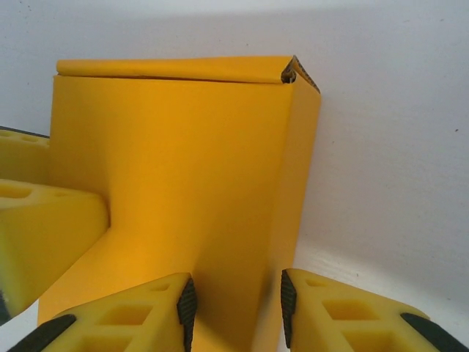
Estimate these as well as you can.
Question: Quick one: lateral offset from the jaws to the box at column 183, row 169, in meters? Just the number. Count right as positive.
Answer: -0.018

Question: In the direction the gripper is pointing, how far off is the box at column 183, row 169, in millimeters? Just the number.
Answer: 15

